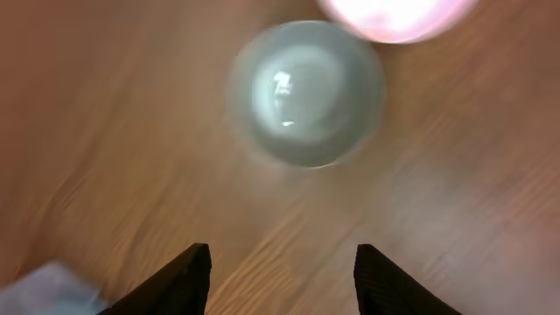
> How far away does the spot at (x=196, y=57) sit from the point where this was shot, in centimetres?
27.3 centimeters
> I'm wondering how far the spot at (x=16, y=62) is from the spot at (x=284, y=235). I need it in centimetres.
32.9 centimeters
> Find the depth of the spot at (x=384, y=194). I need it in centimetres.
29.5 centimeters
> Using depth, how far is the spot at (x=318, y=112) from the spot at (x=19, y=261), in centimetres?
40.1 centimeters
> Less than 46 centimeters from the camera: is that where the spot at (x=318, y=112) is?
yes
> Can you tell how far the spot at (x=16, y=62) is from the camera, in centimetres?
28.4 centimeters
